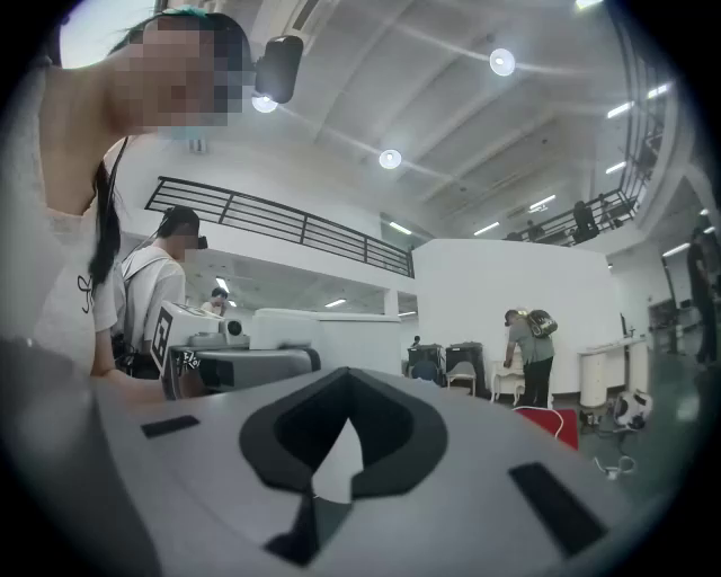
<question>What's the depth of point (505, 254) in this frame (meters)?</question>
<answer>2.61 m</answer>
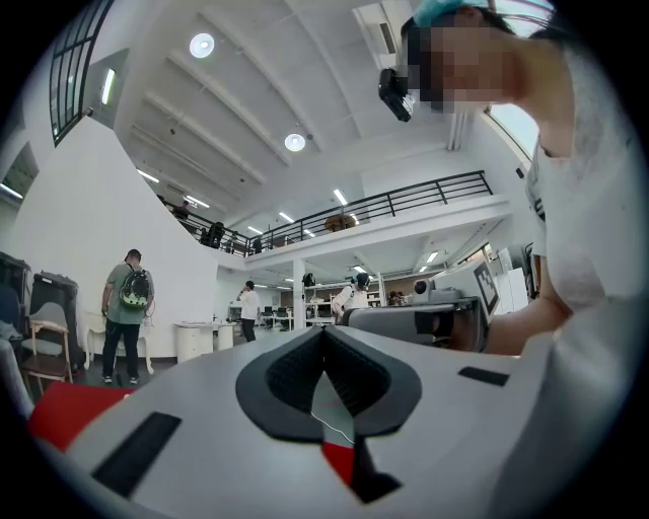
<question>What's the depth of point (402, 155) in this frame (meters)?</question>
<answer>3.66 m</answer>
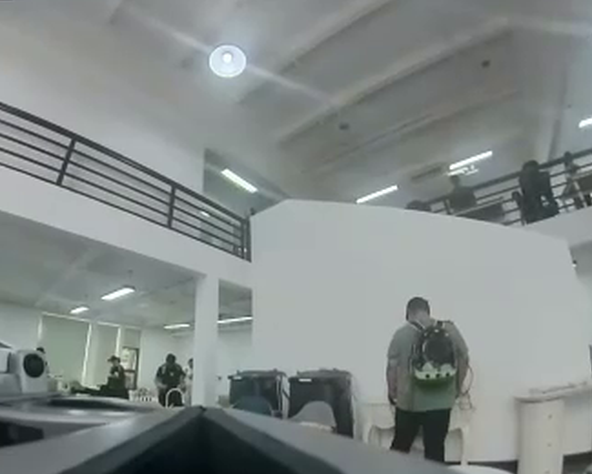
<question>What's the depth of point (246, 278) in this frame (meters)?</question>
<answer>4.19 m</answer>
